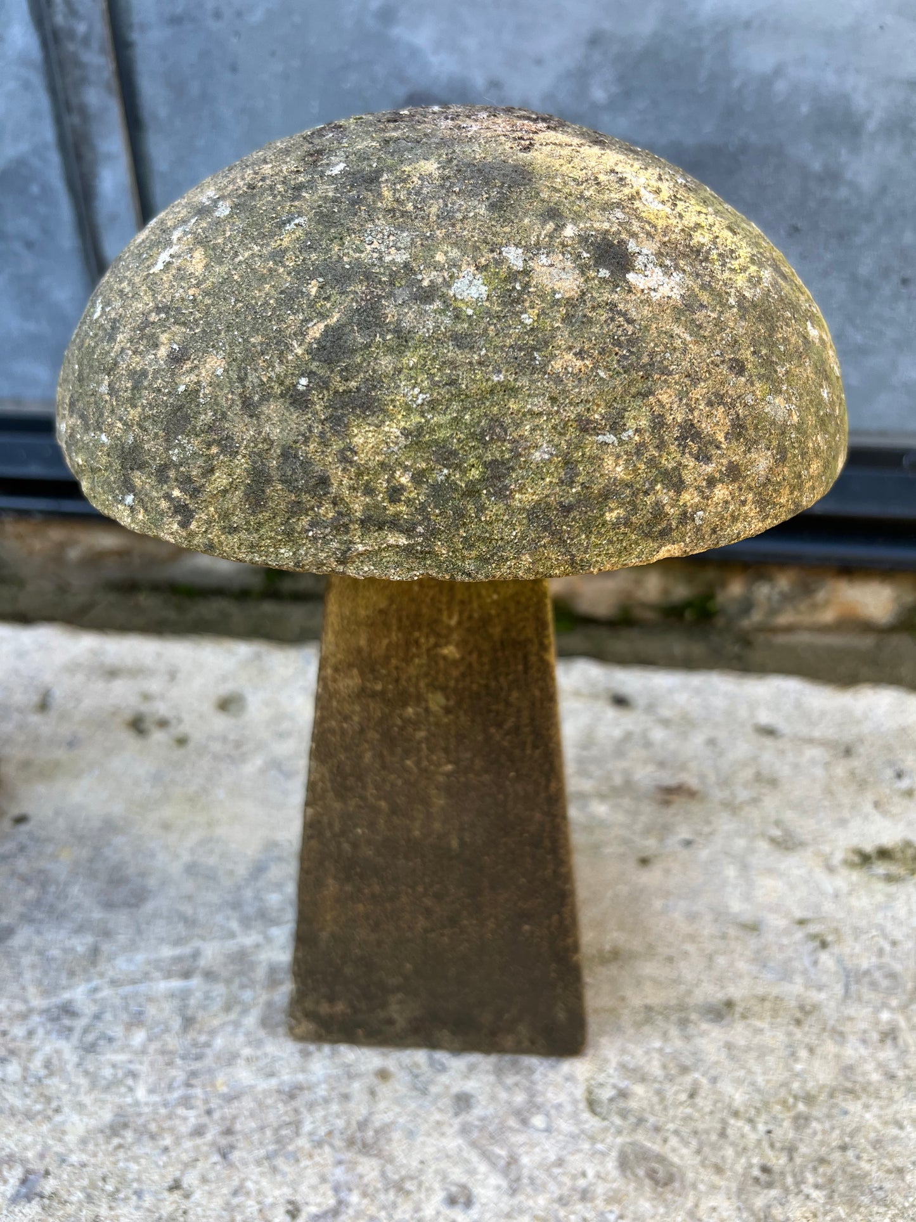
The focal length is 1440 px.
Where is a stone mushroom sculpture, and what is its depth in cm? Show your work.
Position in the image: (447, 495)
Edge pixels: (425, 1037), (462, 106)
Size in pixels = √((462 - 425)² + (1037 - 106)²) = 932 px
True size ≈ 44.1 cm
Distance = focal length · true size / size in pixels = 1440 · 44.1 / 932 = 68.1 cm
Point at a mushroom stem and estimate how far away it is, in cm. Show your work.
Position in the image: (436, 825)
Edge pixels: (433, 579), (444, 1045)
Size in pixels = √((444 - 433)² + (1045 - 579)²) = 466 px
True size ≈ 28.9 cm
Distance = focal length · true size / size in pixels = 1440 · 28.9 / 466 = 89.3 cm
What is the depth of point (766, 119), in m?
1.20
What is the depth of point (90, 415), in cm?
70.2
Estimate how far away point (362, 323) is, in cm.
65.1
